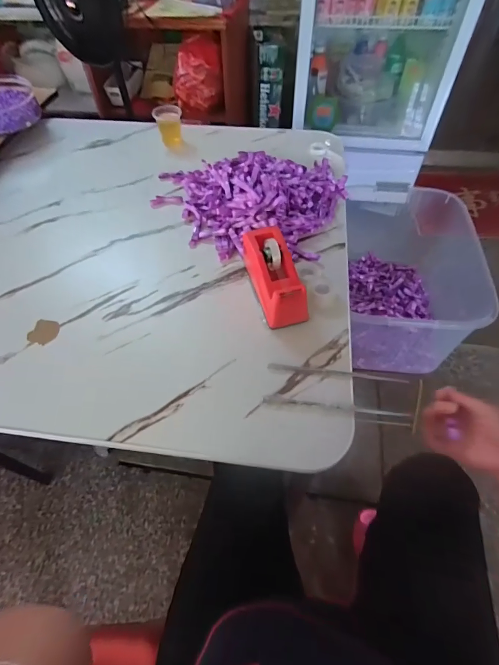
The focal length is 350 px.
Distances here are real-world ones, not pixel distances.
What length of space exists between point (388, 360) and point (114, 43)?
1.345 metres

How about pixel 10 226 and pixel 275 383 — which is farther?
pixel 10 226

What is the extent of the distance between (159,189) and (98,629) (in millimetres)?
831

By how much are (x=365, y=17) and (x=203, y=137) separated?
106.2 cm

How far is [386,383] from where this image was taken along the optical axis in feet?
4.025

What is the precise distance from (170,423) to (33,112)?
2.826 feet

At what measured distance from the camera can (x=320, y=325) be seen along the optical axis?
0.516 metres

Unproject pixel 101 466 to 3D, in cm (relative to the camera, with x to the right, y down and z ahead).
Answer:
(-47.9, 43.2, 112.6)

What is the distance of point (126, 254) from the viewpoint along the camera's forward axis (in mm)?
609

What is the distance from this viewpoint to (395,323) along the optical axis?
902mm

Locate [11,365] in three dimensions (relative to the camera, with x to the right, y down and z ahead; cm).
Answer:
(-33.5, 4.6, 49.1)

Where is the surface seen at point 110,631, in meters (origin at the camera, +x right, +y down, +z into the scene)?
(-0.242, 0.522, 0.609)

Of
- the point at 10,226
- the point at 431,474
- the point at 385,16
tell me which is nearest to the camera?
the point at 431,474

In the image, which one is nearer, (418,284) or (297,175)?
(297,175)

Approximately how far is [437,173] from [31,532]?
2582mm

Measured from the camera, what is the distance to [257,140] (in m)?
0.834

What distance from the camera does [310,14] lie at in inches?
50.56

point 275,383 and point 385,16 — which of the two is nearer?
point 275,383

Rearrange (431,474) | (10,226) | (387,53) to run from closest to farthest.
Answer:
(431,474) < (10,226) < (387,53)

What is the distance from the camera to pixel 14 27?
1.839 m

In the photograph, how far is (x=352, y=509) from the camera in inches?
41.46

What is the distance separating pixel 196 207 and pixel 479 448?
1.938 feet

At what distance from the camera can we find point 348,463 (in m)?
1.104
